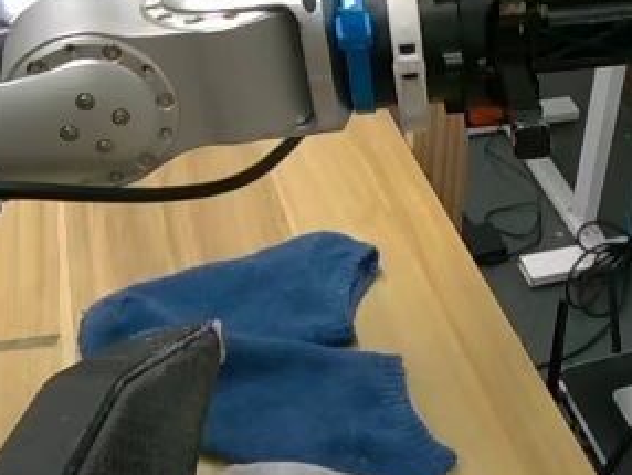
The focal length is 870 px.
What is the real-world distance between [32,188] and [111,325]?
0.22 meters

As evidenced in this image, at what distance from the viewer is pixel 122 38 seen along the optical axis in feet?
0.90

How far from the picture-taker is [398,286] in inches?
21.35

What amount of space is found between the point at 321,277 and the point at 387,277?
43mm

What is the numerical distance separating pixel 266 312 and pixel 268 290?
2.4 cm

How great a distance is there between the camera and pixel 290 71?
0.30m

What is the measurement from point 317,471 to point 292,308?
0.12 meters

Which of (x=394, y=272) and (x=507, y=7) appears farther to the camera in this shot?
(x=394, y=272)

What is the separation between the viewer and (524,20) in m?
0.29

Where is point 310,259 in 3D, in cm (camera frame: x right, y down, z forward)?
(-0.2, 1.4, 55.5)

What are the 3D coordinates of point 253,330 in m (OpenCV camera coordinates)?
(-0.034, 0.053, 0.500)

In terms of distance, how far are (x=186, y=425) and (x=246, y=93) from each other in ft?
0.69

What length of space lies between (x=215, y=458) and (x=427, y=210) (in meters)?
0.23

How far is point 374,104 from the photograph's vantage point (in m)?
0.31

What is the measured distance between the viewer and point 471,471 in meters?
0.43

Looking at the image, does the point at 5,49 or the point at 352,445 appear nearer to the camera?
the point at 5,49

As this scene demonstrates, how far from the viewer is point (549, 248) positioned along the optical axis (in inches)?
54.95

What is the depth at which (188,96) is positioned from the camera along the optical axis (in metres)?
0.29

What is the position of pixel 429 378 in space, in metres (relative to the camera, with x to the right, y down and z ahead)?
(0.064, 0.079, 0.480)

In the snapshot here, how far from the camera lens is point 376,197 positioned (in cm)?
61.1
